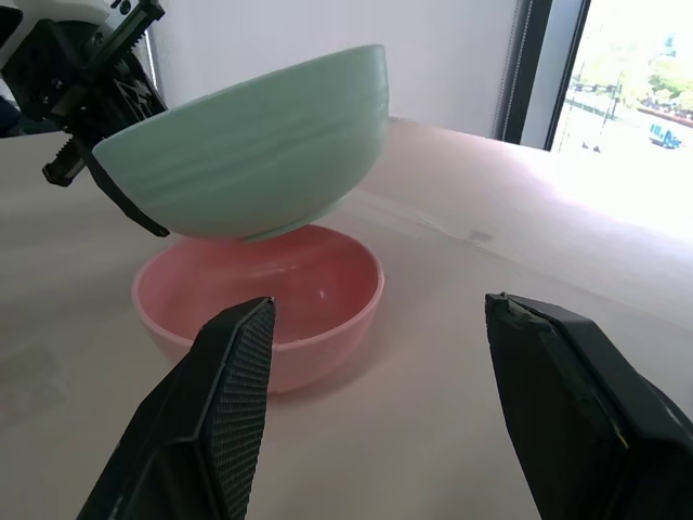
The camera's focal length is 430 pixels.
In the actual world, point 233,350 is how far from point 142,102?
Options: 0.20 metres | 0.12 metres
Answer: 0.20 metres
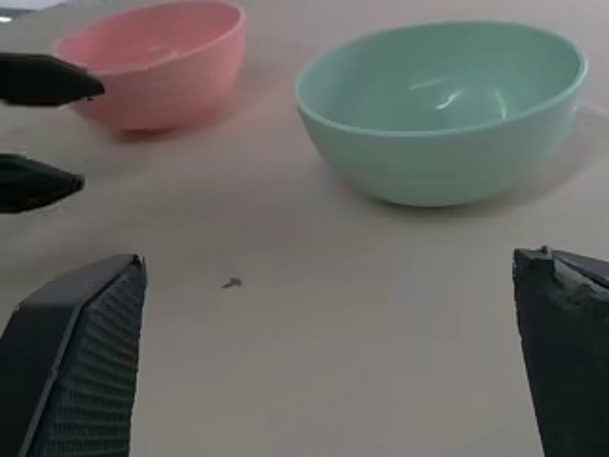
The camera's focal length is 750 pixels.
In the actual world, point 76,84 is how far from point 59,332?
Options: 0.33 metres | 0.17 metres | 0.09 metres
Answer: 0.33 metres
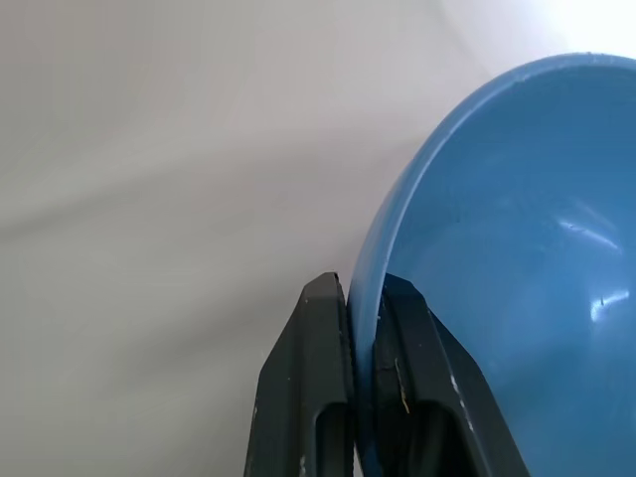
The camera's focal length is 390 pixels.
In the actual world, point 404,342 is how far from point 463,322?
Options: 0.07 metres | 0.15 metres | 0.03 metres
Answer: 0.07 metres
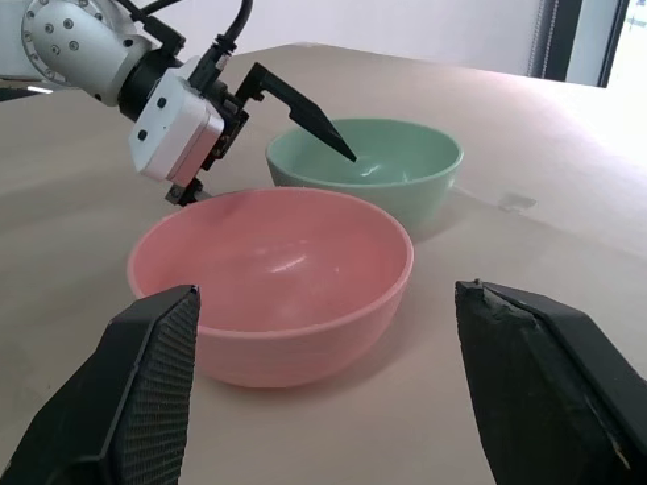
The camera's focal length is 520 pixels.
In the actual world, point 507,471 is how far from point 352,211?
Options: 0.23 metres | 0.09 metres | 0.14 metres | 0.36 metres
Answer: 0.23 metres
